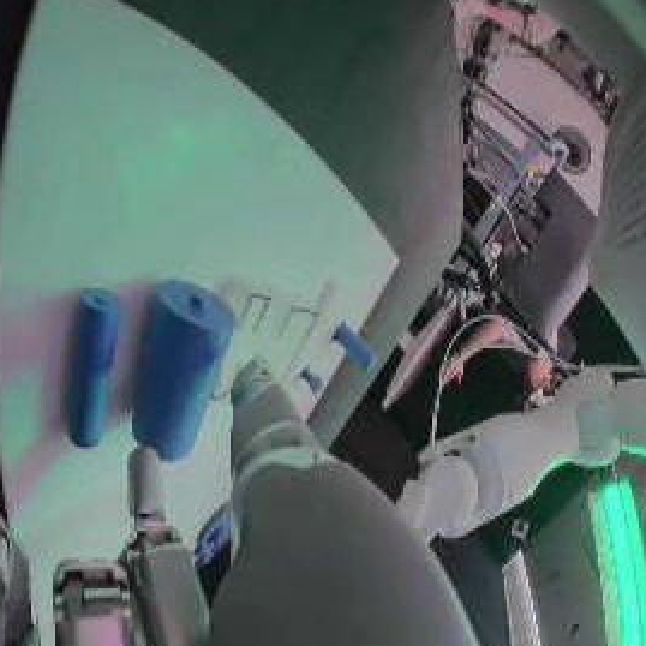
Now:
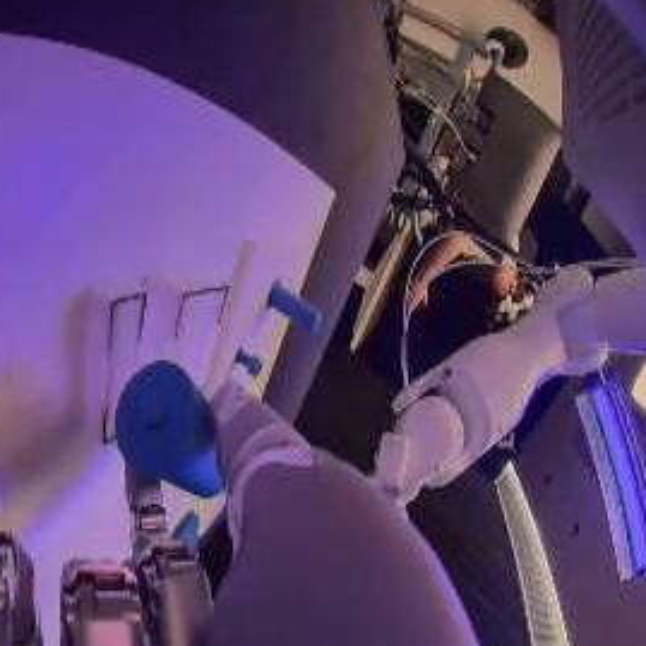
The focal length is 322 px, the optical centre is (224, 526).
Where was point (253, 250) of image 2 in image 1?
[335, 291]
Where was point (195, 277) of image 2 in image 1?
[299, 296]
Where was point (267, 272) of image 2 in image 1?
[340, 311]
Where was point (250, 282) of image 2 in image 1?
[329, 315]
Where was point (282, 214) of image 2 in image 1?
[360, 268]
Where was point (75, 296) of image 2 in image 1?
[228, 279]
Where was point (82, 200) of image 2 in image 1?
[252, 215]
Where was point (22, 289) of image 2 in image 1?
[203, 257]
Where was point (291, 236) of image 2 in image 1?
[362, 288]
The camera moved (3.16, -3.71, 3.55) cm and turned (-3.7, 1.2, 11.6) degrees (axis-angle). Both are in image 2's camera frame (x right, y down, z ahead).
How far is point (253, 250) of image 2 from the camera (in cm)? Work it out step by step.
Same point in image 1: (335, 291)
Lens distortion: too large to triangulate
Depth by eye ≈ 17.6 cm
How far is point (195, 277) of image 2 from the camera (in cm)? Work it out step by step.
Same point in image 1: (299, 296)
Lens distortion: too large to triangulate
Depth by eye ≈ 14.7 cm
